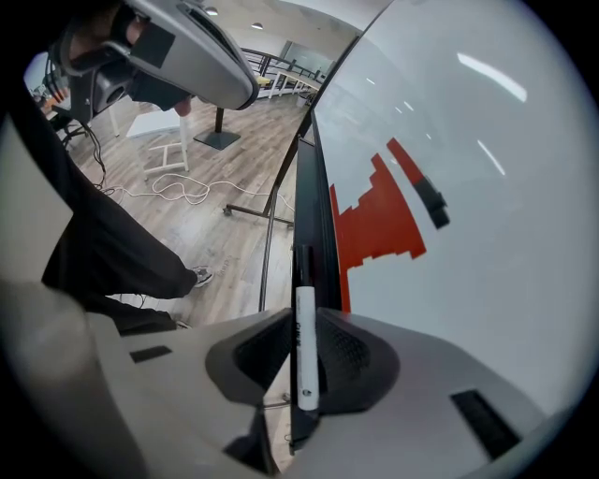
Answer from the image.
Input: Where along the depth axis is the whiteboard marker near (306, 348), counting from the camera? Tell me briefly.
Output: 0.098 meters or so.
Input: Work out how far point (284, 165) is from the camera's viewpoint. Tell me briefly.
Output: 0.650 meters or so.
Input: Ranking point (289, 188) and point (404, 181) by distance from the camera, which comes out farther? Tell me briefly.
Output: Farther: point (289, 188)
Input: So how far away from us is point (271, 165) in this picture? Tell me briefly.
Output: Looks like 1.341 meters.
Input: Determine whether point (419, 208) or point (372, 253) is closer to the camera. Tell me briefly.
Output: The nearer one is point (419, 208).
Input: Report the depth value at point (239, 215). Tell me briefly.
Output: Roughly 1.003 meters.
